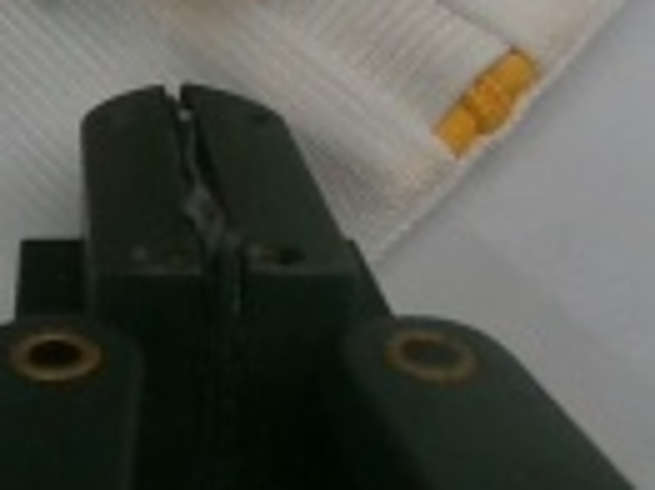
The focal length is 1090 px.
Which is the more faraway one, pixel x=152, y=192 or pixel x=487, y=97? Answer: pixel x=487, y=97
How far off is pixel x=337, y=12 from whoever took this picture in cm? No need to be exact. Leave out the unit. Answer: 12
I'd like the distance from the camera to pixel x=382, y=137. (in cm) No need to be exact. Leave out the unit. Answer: 12
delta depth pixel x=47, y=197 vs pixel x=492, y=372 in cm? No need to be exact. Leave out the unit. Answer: 4
